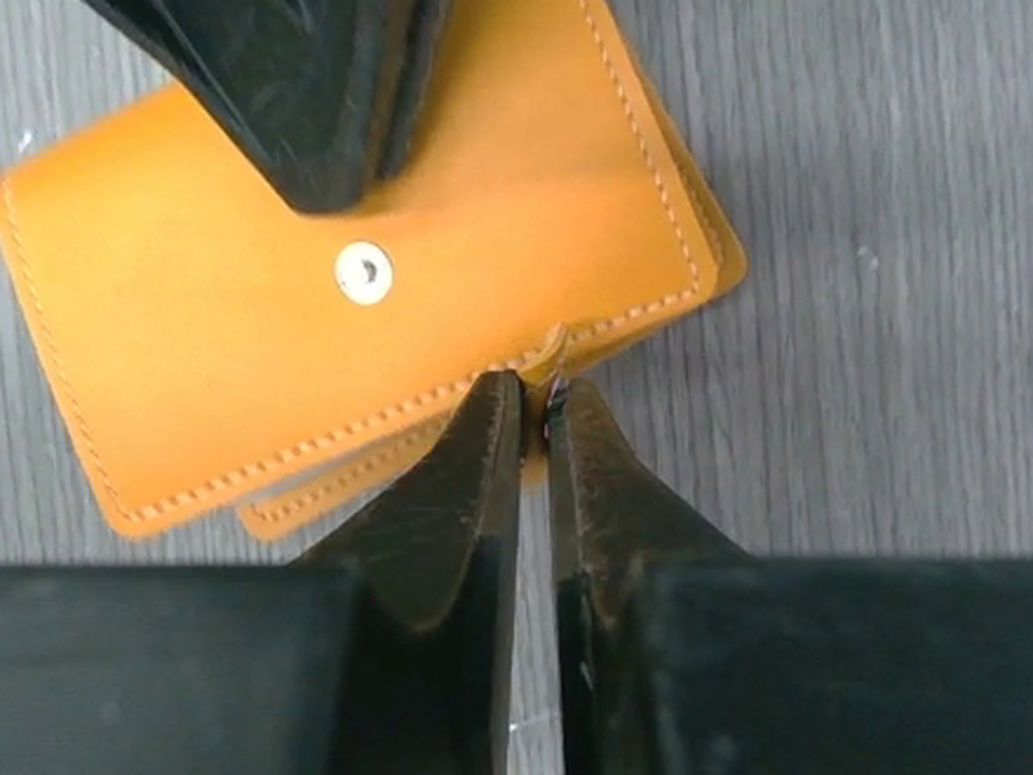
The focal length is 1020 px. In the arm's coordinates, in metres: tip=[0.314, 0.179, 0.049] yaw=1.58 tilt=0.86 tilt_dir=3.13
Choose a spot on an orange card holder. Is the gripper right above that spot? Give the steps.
Orange card holder: pixel (268, 341)
Going straight down, the gripper lands at: (528, 372)
Error right in the picture ≈ -0.041 m
Error up in the picture ≈ 0.008 m
Picture right, in the arm's axes = (cos(yaw), sin(yaw)) = (cos(1.58), sin(1.58)) = (-0.009, 1.000)
Picture up, in the arm's axes = (-sin(yaw), cos(yaw)) = (-1.000, -0.009)
Move = error right × picture right + error up × picture up = -0.041 × (-0.009, 1.000) + 0.008 × (-1.000, -0.009) = (-0.008, -0.041) m
Target = tip + move = (0.314, 0.179) + (-0.008, -0.041) = (0.306, 0.138) m
Distance to move = √((-0.008)² + (-0.041)²) = 0.042 m
Lined up (within 0.02 m)? 0.042 ≥ 0.02, so no
